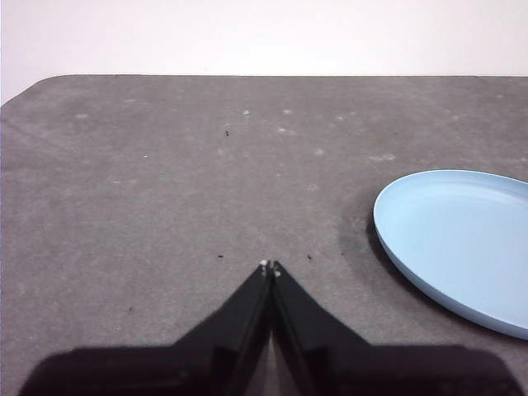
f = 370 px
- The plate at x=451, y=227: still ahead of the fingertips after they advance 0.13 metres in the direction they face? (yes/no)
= Yes.
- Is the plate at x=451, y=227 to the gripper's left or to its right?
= right
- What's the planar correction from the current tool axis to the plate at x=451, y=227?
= Right: 0.165 metres and down: 0.073 metres.
